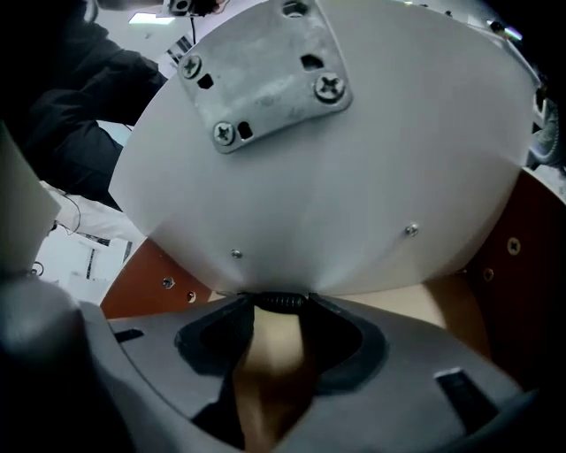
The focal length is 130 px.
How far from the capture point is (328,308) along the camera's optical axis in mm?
67

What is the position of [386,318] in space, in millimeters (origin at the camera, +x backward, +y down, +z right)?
(-44, 41, 47)

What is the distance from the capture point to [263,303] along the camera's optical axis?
98mm

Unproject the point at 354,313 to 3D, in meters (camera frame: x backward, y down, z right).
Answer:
(-0.054, 0.042, 0.035)

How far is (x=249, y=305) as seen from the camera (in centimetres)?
9.2

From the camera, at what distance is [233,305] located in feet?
0.245

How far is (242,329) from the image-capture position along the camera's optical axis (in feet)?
0.253

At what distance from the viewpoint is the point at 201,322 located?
4.7 cm

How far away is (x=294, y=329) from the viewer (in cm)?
8.7

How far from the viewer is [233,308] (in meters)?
0.071

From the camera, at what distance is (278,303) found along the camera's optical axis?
0.097 m
